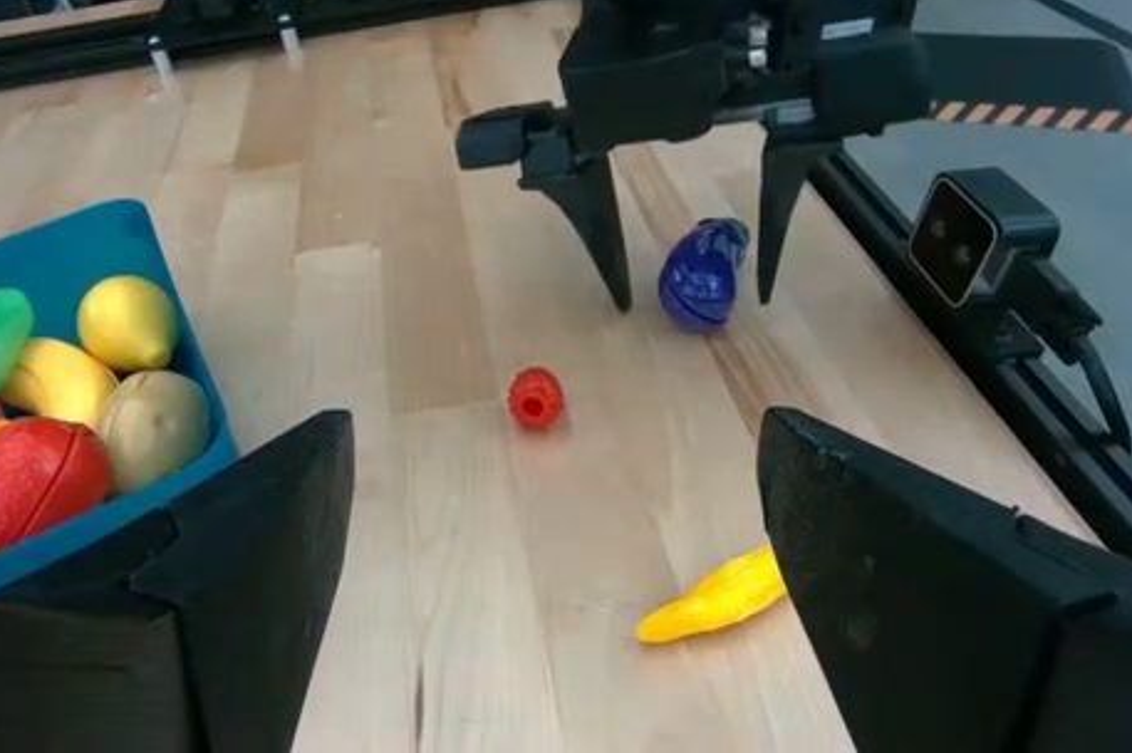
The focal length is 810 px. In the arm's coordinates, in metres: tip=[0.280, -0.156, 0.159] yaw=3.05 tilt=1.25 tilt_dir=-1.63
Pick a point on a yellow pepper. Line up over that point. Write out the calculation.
Yellow pepper: at (712, 600)
Going straight down, the gripper lands: below the image
Offset right in the image ~ 0.053 m
Offset up in the image ~ 0.065 m
Image right, in the arm's axes = (cos(yaw), sin(yaw)) = (cos(3.05), sin(3.05)) = (-0.996, 0.091)
Image up, in the arm's axes = (-sin(yaw), cos(yaw)) = (-0.091, -0.996)
Move = offset right * image right + offset up * image up = 0.053 * (-0.996, 0.091) + 0.065 * (-0.091, -0.996) = (-0.059, -0.060) m
Target = tip + move = (0.280, -0.156) + (-0.059, -0.060) = (0.221, -0.216) m
Distance to move = sqrt((-0.059)**2 + (-0.060)**2) = 0.084 m
Already lined up (within 0.02 m)? 0.084 >= 0.02, so no
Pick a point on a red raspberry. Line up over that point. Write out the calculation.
Red raspberry: at (533, 400)
Going straight down, the gripper lands: below the image
Offset right in the image ~ 0.004 m
Offset up in the image ~ 0.153 m
Image right, in the arm's axes = (cos(yaw), sin(yaw)) = (cos(3.05), sin(3.05)) = (-0.996, 0.091)
Image up, in the arm's axes = (-sin(yaw), cos(yaw)) = (-0.091, -0.996)
Move = offset right * image right + offset up * image up = 0.004 * (-0.996, 0.091) + 0.153 * (-0.091, -0.996) = (-0.018, -0.152) m
Target = tip + move = (0.280, -0.156) + (-0.018, -0.152) = (0.262, -0.308) m
Distance to move = sqrt((-0.018)**2 + (-0.152)**2) = 0.153 m
Already lined up (within 0.02 m)? 0.153 >= 0.02, so no
